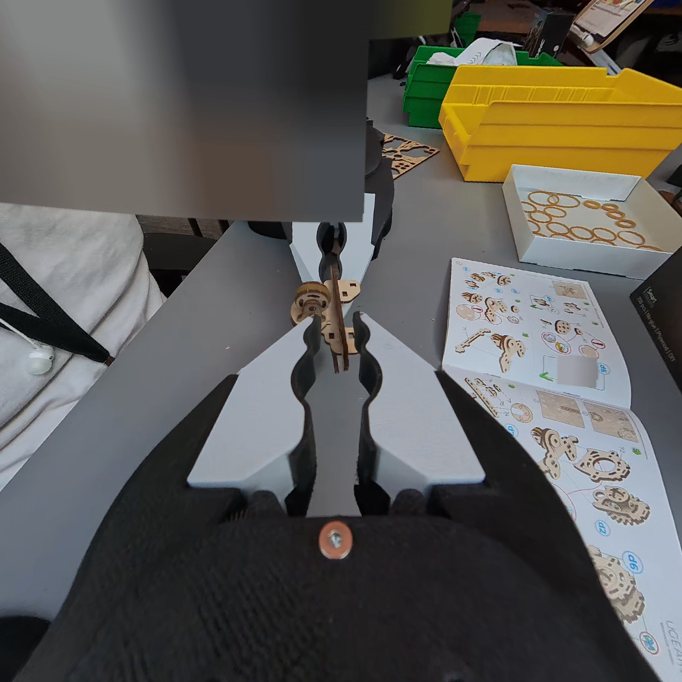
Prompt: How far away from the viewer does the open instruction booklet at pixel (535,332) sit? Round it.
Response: 25 centimeters or so.

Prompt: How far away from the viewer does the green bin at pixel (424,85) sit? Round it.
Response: 56 centimeters or so.

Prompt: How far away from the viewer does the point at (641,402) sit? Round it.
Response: 22 centimeters or so.

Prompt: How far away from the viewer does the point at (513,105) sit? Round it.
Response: 36 centimeters or so.

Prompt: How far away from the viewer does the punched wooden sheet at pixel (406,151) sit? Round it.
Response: 52 centimeters or so.

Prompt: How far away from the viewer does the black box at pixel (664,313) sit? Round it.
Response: 25 centimeters or so.

